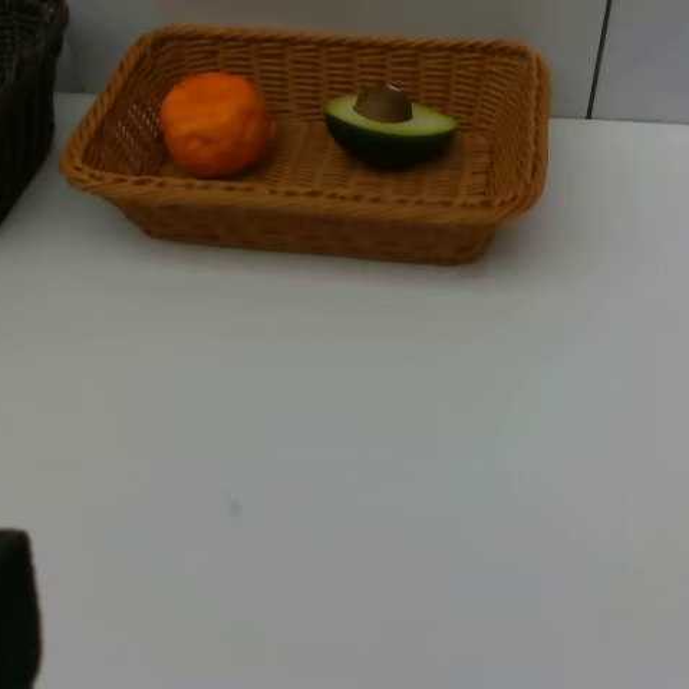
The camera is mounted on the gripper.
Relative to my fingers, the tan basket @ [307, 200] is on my left.
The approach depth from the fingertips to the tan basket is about 0.393 m.
